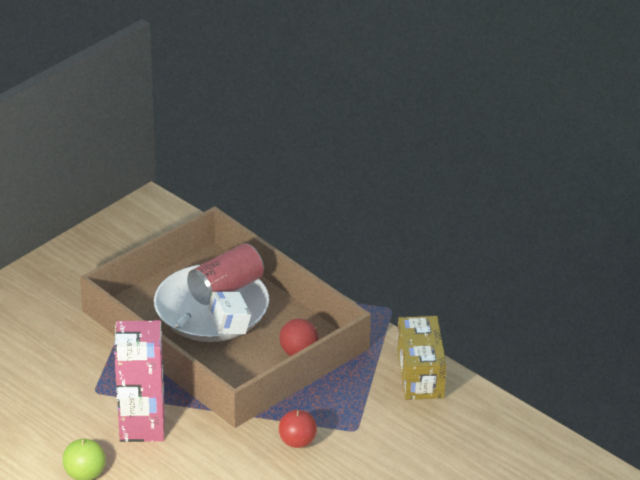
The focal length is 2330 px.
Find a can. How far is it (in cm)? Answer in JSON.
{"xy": [225, 273], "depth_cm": 390.3}
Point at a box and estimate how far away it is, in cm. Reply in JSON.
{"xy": [228, 313], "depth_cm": 383.3}
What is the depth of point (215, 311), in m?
3.862
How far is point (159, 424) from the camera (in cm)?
370.7
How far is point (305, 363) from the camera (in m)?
3.809
